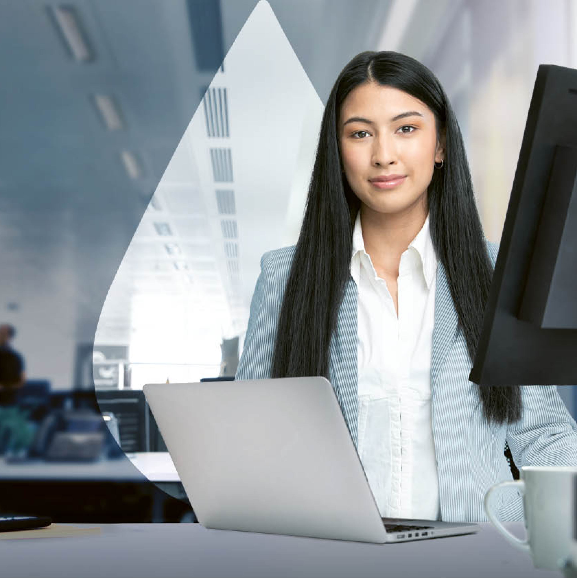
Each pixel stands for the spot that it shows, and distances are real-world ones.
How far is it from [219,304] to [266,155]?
0.68 metres

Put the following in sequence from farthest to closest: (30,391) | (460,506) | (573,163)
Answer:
1. (30,391)
2. (460,506)
3. (573,163)

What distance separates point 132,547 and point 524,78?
2.98m

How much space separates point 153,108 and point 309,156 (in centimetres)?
72

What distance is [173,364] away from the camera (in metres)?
3.32

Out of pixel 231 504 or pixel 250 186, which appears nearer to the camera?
pixel 231 504

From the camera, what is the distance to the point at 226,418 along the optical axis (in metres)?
0.94

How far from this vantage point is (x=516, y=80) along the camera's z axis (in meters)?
3.33

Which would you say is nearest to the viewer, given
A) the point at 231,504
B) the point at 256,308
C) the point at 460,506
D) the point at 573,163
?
the point at 573,163

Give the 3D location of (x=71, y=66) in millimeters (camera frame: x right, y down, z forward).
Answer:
(-947, -973, 3375)

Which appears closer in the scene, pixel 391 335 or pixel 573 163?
pixel 573 163

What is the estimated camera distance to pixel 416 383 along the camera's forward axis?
5.27 ft

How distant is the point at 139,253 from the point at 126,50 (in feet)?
2.94

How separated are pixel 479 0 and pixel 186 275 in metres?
1.77

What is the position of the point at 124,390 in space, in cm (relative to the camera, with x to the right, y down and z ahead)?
(-70, 43, 330)

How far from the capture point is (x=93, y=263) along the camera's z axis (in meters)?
3.32

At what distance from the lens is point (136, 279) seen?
333 centimetres

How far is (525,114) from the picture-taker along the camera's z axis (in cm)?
327

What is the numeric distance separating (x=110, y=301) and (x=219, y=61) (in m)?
1.16

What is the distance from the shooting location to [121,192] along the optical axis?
3.36 meters

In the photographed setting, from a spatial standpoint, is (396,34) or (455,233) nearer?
(455,233)

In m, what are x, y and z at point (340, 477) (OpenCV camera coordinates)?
(0.06, 0.21, 0.86)

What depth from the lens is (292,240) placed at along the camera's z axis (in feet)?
11.0
